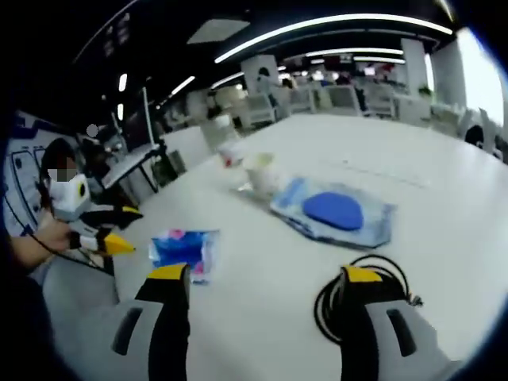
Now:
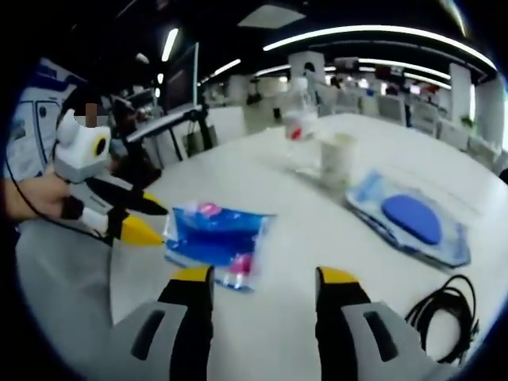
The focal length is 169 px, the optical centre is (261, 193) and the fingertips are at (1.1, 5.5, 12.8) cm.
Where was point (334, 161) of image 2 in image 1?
[257, 180]
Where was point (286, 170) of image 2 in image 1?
[229, 190]
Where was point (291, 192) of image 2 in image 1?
[233, 209]
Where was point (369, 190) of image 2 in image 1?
[292, 194]
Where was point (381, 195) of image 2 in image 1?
[304, 196]
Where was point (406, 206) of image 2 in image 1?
[325, 202]
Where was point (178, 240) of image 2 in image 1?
[159, 260]
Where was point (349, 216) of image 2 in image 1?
[275, 220]
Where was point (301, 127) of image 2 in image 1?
[230, 156]
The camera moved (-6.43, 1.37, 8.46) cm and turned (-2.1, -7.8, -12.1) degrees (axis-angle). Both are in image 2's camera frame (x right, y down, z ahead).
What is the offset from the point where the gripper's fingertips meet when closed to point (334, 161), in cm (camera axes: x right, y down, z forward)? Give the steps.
In image 1: (257, 180)
Lens distortion: too large to triangulate
Depth ≈ 22.3 cm
Right of the camera ≈ 10.4 cm
Down from the camera ≈ -4.6 cm
Offset = (right, down, depth) - fingertips = (10.4, -4.6, 22.3) - (1.1, 5.5, 12.8) = (9.3, -10.1, 9.5) cm
Would the fingertips close on that exact spot? no
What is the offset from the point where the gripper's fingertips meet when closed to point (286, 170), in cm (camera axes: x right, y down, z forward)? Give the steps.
In image 1: (229, 190)
Lens distortion: small
Without the rotation = (229, 190) rotated by (2.1, 7.8, 12.1) degrees = (254, 180)
Shift in x = 254 - 286 = -32 px
Pixels from centre = 254 - 261 = -7 px
Depth = (focal length × move right - pixels from centre × move ahead) / shift = (169 × (-6.43) - (-7) × 8.46) / (-32) = (-1086.67 - (-59.22)) / (-32) = -1027.45 / (-32) = 32.1 cm
Right of the camera = (x - centre x) × depth / focal length = (286 - 261) × 32.1 / 169 = 4.7 cm
Down from the camera = (y - centre y) × depth / focal length = (170 - 193) × 32.1 / 169 = -4.4 cm
Offset = (right, down, depth) - fingertips = (4.7, -4.4, 32.1) - (1.1, 5.5, 12.8) = (3.6, -9.9, 19.3) cm
Would the fingertips close on that exact spot? no
